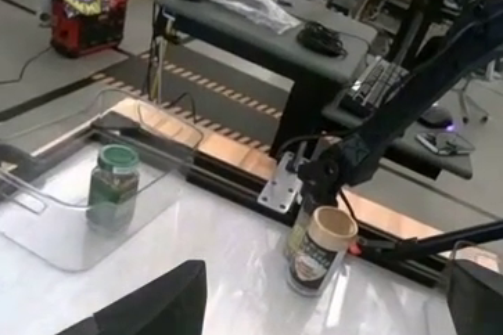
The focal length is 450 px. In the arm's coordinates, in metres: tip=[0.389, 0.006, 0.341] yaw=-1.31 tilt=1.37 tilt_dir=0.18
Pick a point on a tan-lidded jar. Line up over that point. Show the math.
Tan-lidded jar: pixel (319, 242)
Spot straight below the gripper: below the picture
Error right in the picture ≈ 0.117 m
Error up in the picture ≈ 0.357 m
Picture right, in the arm's axes = (cos(yaw), sin(yaw)) = (cos(-1.31), sin(-1.31)) = (0.258, -0.966)
Picture up, in the arm's axes = (-sin(yaw), cos(yaw)) = (0.966, 0.258)
Move = error right × picture right + error up × picture up = 0.117 × (0.258, -0.966) + 0.357 × (0.966, 0.258) = (0.375, -0.021) m
New position = tip + move = (0.389, 0.006) + (0.375, -0.021) = (0.764, -0.015) m
Length of the move = √(0.375² + (-0.021)²) = 0.376 m
Lined up already (within 0.02 m)? 0.376 ≥ 0.02, so no
